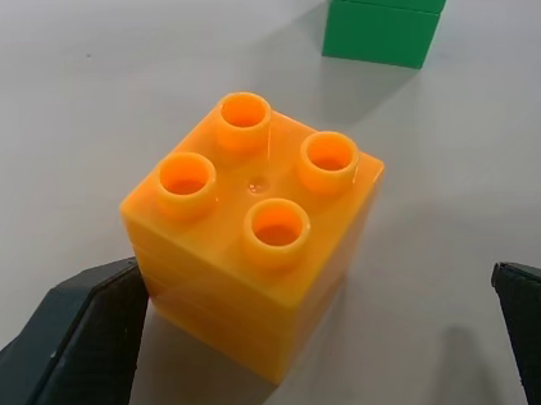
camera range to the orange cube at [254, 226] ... 0.08 m
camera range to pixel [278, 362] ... 0.09 m
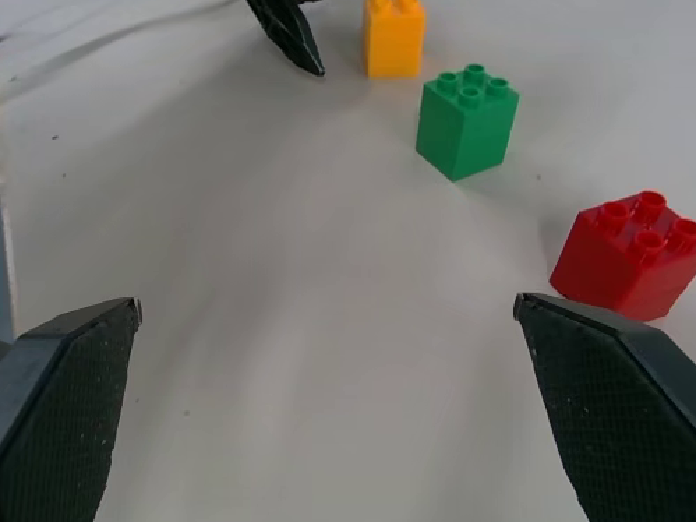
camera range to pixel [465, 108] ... 0.25 m
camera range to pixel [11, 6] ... 0.41 m
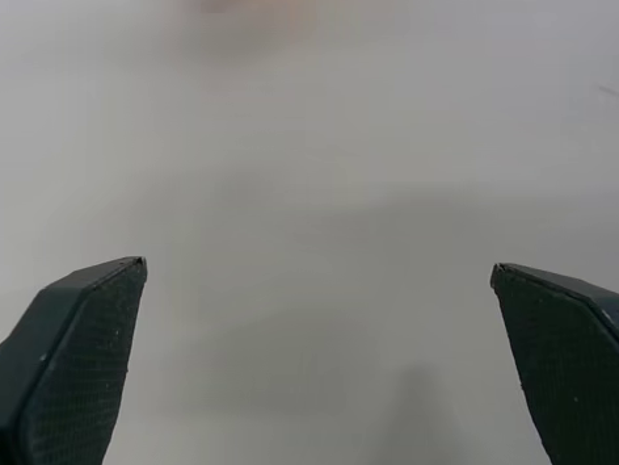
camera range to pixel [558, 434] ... 0.08 m
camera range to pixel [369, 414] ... 0.09 m
